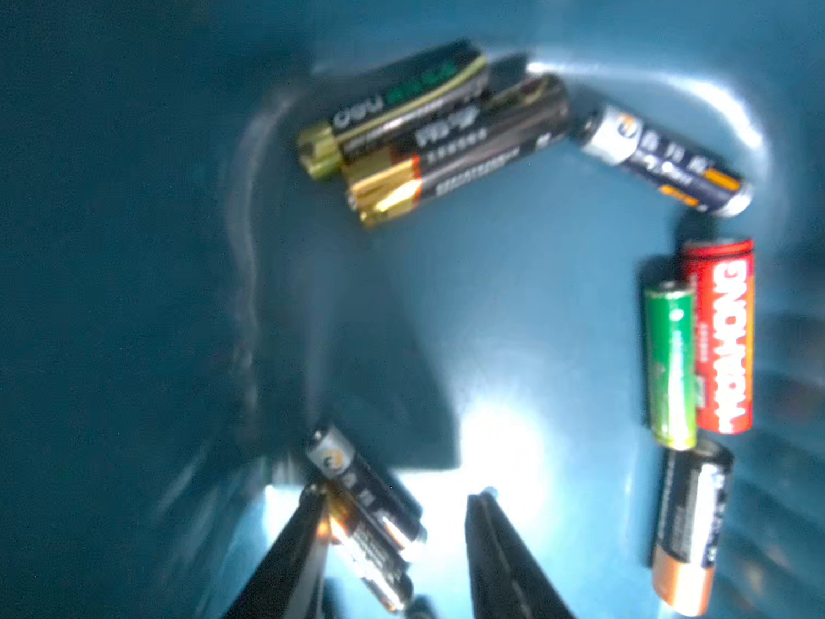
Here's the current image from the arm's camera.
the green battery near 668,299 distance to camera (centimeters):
9
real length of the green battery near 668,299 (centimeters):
4
